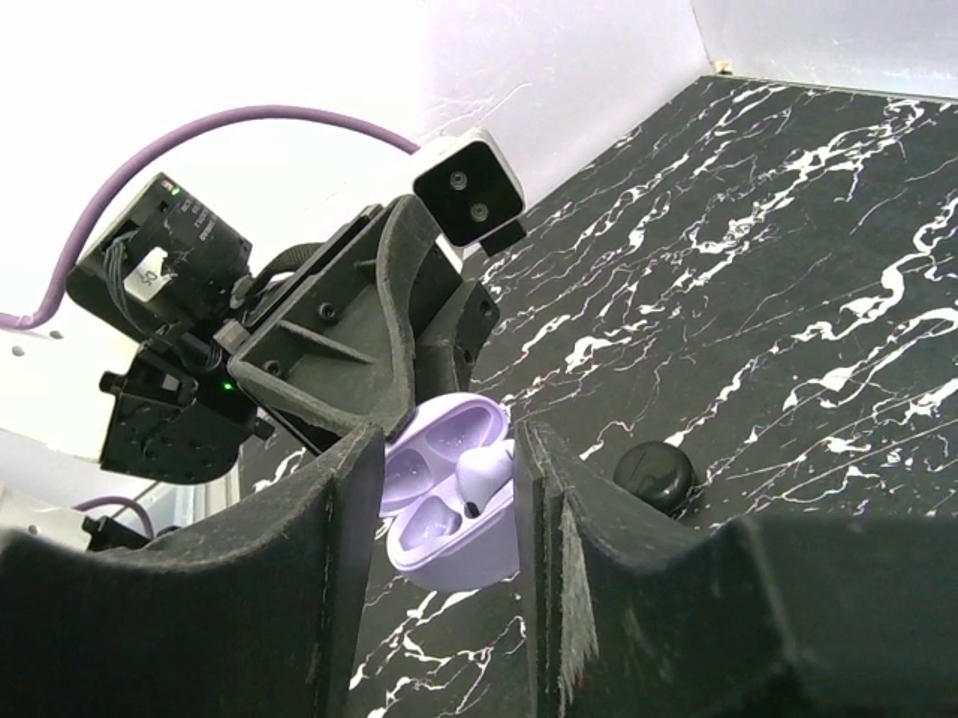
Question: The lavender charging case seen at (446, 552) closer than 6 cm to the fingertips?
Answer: yep

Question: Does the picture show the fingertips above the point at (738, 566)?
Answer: yep

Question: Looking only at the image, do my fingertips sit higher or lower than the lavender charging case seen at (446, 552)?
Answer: higher

